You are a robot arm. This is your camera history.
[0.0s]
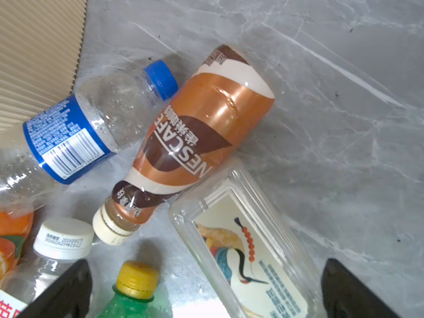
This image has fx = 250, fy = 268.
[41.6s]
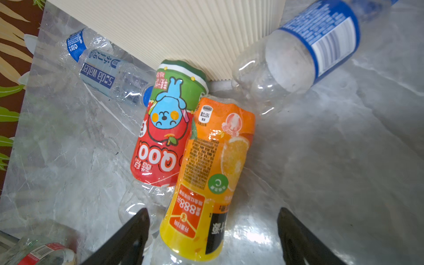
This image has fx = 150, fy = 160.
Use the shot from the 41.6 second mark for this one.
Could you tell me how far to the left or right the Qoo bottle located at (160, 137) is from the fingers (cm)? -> 4.9 to the left
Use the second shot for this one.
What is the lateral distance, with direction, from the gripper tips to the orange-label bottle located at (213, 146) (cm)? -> 0.3 to the right
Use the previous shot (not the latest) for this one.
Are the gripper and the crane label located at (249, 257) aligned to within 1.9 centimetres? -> No.
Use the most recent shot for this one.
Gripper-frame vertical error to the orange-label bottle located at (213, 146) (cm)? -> 2.2 up
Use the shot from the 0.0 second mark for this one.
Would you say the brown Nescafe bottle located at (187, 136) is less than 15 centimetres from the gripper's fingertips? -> Yes.
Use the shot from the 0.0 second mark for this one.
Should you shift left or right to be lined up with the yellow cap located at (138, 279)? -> left
